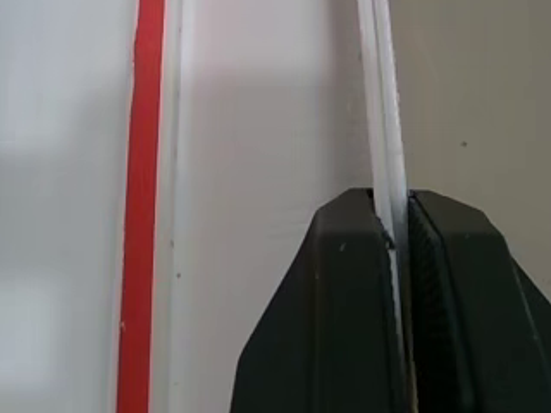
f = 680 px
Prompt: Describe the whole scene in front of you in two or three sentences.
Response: Two black gripper fingers come in from the lower right, on either side of a thin white edge that runs up to the top of the view. To the left is a smooth, pale surface crossed by a red stripe, and to the right is a plain beige-grey surface. A few small dark specks are visible on the surfaces.

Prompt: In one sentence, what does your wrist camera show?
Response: It shows a close-up of dark gripper jaws around a thin white edge, with pale panels and a red stripe alongside.

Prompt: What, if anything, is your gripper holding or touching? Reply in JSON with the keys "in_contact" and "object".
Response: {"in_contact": true, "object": "thin white edge or strip between the jaws"}

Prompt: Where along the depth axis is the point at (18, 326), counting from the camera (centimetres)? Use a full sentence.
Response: Seen from the camera, the point at (18, 326) lies at a depth of 11.3 centimetres.

